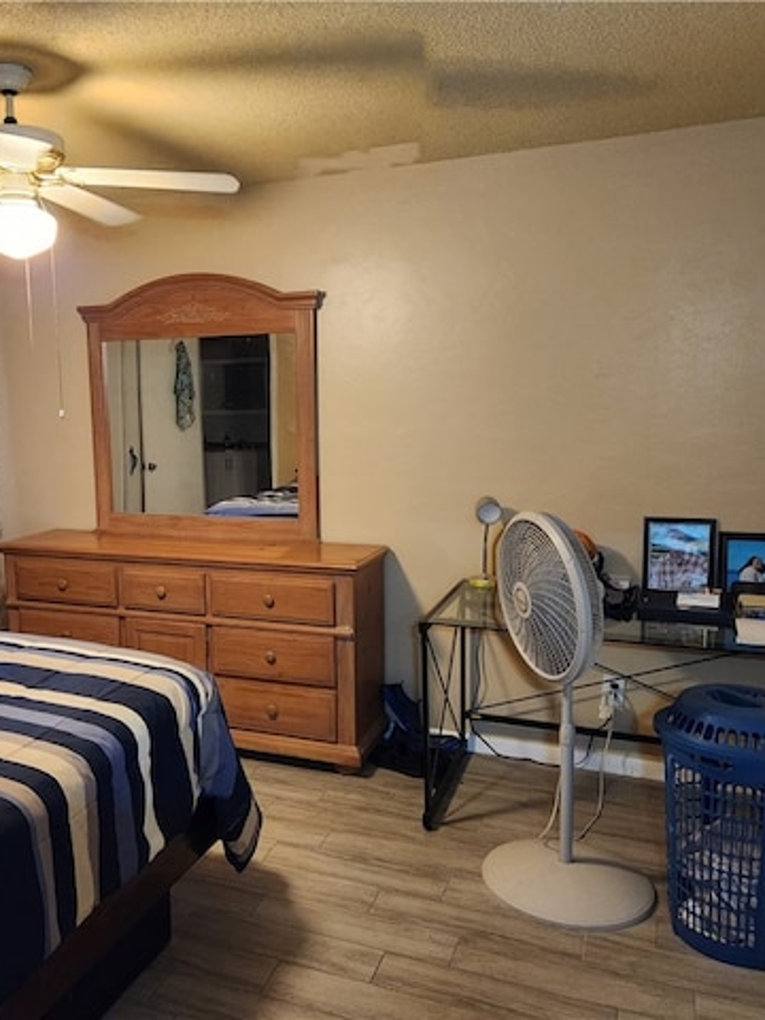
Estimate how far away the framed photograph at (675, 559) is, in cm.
308.8
